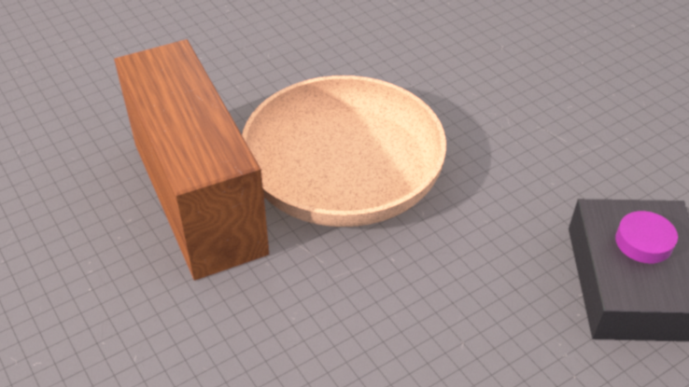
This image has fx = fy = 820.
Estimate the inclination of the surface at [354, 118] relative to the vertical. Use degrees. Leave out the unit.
90
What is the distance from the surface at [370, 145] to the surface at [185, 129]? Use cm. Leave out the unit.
12.4
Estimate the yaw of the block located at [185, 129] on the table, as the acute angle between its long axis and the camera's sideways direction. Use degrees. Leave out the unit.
65
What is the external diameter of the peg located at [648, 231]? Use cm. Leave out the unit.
2.7
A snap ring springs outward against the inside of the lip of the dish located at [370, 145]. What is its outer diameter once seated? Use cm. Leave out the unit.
10.9
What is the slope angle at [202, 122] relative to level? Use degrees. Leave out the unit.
0
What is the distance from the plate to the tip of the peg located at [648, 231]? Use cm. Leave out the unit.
0.8
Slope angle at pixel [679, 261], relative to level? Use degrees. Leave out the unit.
0
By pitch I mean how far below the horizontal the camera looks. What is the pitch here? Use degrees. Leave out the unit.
46
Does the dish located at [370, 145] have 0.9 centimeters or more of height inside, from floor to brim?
Yes
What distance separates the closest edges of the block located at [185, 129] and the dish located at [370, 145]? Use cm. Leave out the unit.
0.6
